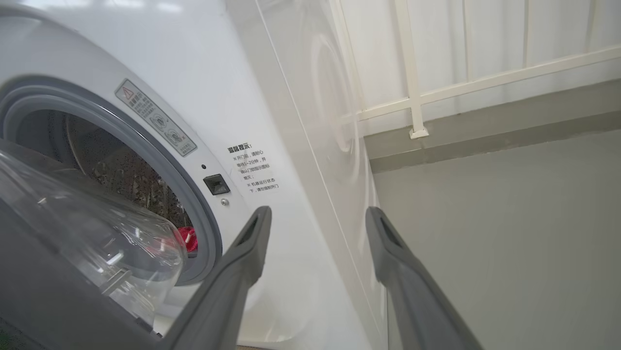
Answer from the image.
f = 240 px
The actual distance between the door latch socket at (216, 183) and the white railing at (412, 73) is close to 85.0 cm.
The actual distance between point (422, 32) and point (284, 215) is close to 92.8 cm.
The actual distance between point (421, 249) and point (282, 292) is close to 45.1 cm.
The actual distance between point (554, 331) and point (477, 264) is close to 16.8 cm.
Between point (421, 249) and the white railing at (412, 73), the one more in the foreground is point (421, 249).
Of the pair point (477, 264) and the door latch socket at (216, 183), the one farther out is point (477, 264).
